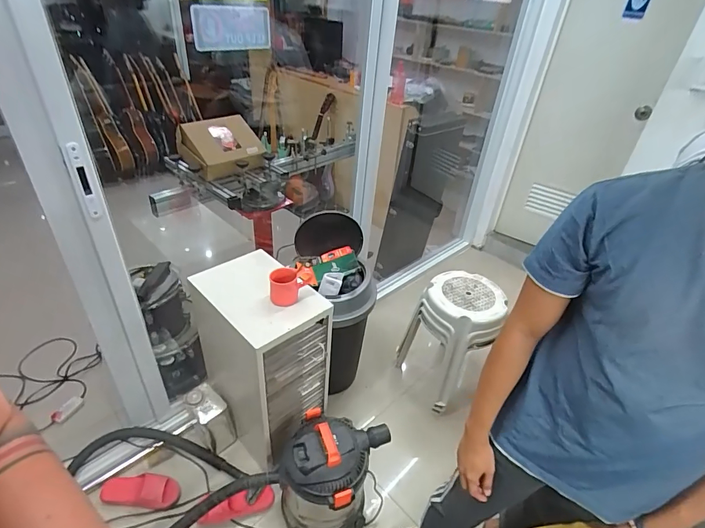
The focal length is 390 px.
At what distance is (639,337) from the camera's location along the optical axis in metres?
0.596

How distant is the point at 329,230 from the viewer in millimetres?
1549

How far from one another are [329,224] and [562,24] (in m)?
1.510

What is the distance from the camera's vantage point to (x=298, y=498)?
118.5 cm

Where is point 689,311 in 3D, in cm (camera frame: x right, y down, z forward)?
(47.2, 6.6, 55.0)

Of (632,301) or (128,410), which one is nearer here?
(632,301)

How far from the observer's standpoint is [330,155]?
1.994 metres

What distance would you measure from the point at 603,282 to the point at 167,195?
1413mm

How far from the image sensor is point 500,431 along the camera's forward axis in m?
0.831

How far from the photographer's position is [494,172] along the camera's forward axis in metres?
2.562

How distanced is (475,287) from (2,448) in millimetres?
1523

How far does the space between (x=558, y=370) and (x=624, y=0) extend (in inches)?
74.34

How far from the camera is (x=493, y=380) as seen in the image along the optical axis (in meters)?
0.809

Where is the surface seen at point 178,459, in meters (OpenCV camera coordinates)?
(-0.655, 0.735, 1.474)

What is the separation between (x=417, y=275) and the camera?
2475 mm

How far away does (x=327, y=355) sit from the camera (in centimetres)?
134.7

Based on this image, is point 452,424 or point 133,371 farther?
point 452,424

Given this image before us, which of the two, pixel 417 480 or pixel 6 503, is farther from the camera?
pixel 417 480

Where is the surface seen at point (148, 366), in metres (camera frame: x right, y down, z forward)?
(-0.737, 0.369, 1.413)

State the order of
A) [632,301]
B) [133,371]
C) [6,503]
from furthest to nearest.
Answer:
[133,371], [632,301], [6,503]

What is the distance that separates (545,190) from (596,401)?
6.836 ft

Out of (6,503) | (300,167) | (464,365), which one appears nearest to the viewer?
(6,503)

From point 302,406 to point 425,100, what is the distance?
2100 mm
